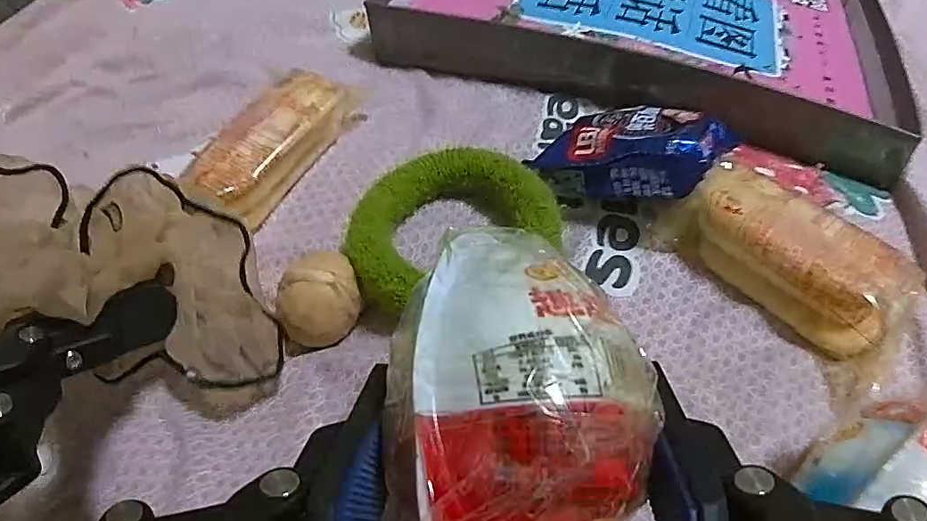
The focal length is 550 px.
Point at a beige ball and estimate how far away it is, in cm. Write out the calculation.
Pixel: (318, 294)
Edge pixels: (304, 255), (331, 344)
Span in pixels = √((331 - 304)² + (344 - 255)²) = 93 px
True span ≈ 3.0 cm
Depth = focal length × true span / span in pixels = 550 × 3.0 / 93 = 17.7 cm
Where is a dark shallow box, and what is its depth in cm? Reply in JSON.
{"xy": [868, 149], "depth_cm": 22.7}
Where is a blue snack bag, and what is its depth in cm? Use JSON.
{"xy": [635, 153], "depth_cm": 18.7}
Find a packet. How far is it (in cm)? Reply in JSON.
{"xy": [521, 398], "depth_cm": 7.7}
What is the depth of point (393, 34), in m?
0.28
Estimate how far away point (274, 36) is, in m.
0.30
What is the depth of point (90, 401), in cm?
14.4
